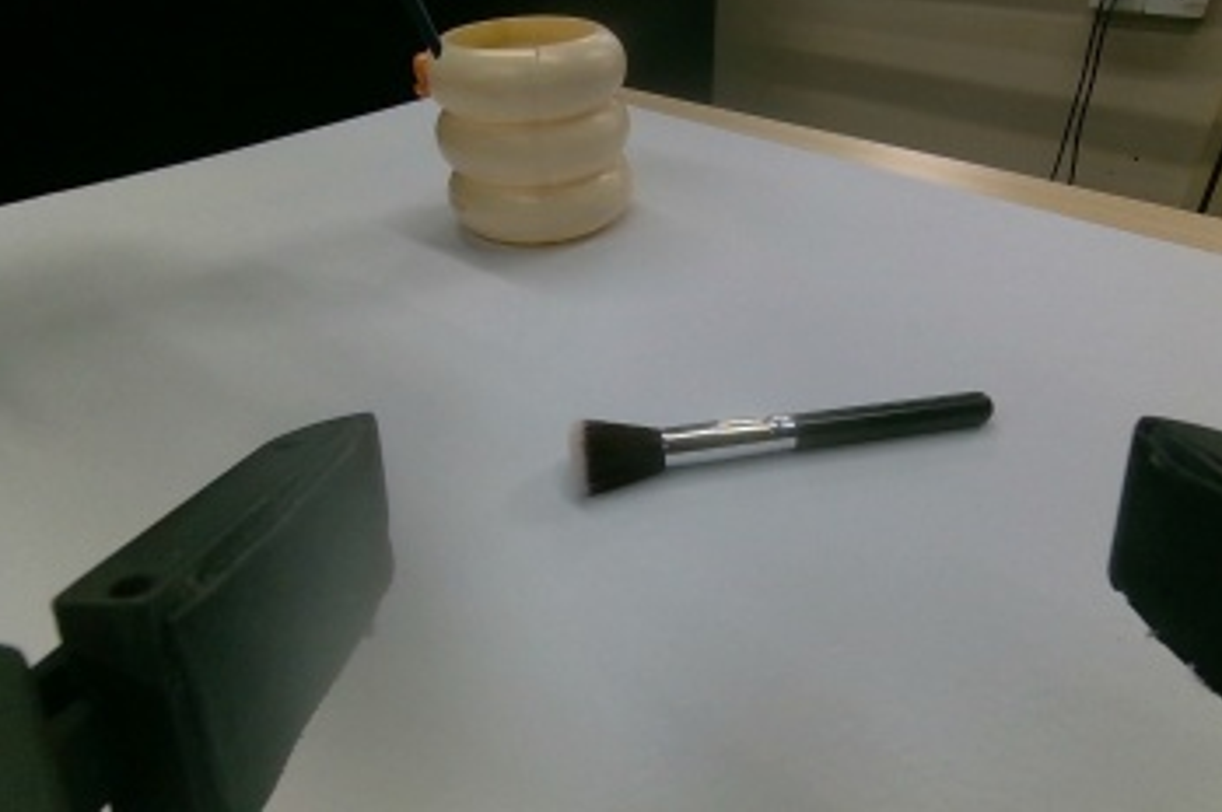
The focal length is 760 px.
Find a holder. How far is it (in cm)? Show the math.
Position in the image: (530, 127)
Edges: (435, 136), (627, 124)
Size in pixels = sqrt((627 - 435)^2 + (136 - 124)^2) = 192 px
True size: about 9.8 cm
Depth = focal length * true size / size in pixels = 760 * 9.8 / 192 = 38.8 cm
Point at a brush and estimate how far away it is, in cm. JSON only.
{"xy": [782, 435], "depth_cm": 25.9}
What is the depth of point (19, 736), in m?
0.048
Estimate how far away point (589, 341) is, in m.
0.328
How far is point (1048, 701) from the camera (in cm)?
18.6
